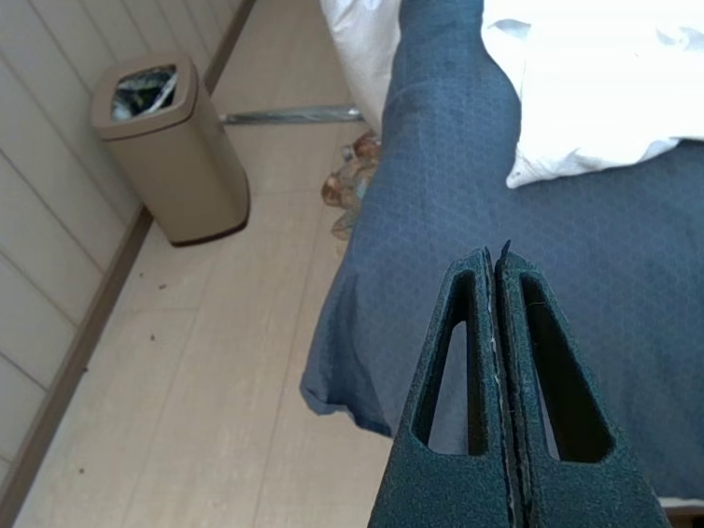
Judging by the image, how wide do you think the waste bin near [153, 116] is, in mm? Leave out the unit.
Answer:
219
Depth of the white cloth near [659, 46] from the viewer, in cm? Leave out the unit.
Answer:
40.1
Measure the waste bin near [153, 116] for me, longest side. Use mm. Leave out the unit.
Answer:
415
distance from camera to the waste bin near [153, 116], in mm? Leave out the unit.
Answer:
1170
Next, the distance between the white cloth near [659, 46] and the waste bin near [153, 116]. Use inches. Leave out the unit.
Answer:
41.5
